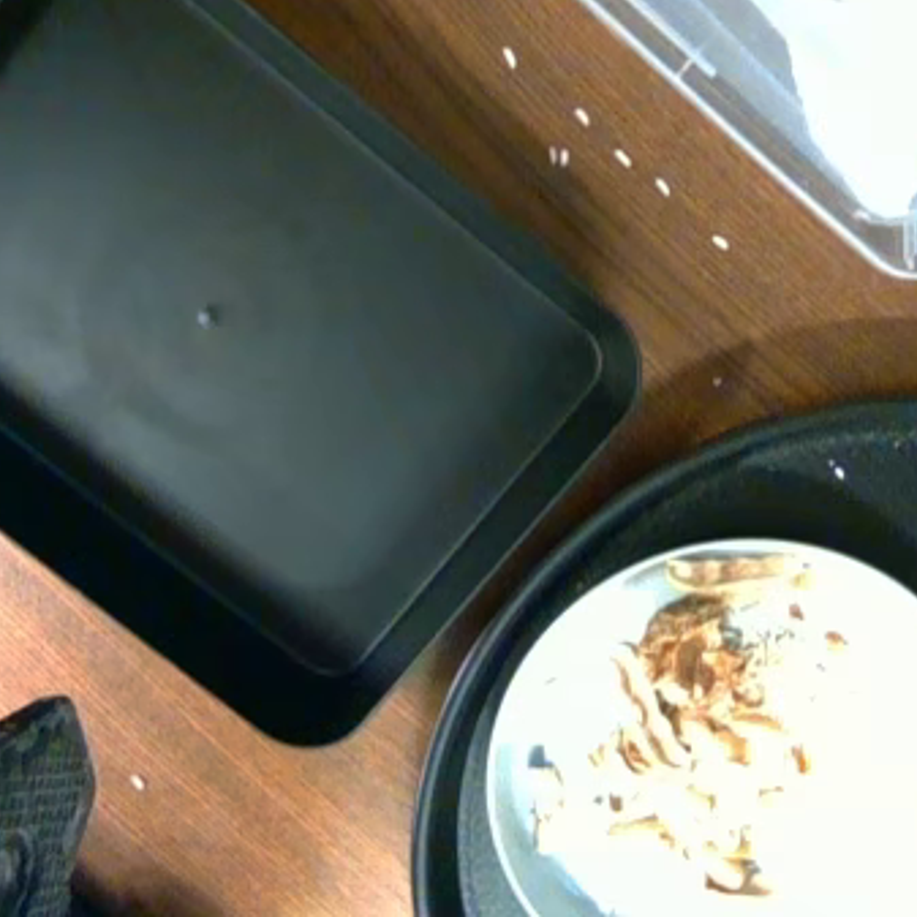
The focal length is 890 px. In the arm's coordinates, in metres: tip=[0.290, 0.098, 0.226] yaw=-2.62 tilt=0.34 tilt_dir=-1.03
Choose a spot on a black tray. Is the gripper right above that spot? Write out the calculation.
Black tray: pixel (77, 235)
Spot straight below the gripper: (527, 449)
Gap right in the picture ~ -0.165 m
Gap up in the picture ~ 0.078 m
Picture right, in the arm's axes = (cos(yaw), sin(yaw)) = (cos(-2.62), sin(-2.62)) = (-0.867, -0.498)
Picture up, in the arm's axes = (-sin(yaw), cos(yaw)) = (0.498, -0.867)
Move = gap right * picture right + gap up * picture up = -0.165 * (-0.867, -0.498) + 0.078 * (0.498, -0.867) = (0.182, 0.015) m
Target = tip + move = (0.290, 0.098) + (0.182, 0.015) = (0.472, 0.113) m
Distance to move = sqrt(0.182**2 + 0.015**2) = 0.183 m
Lined up (within 0.02 m)? 0.183 >= 0.02, so no
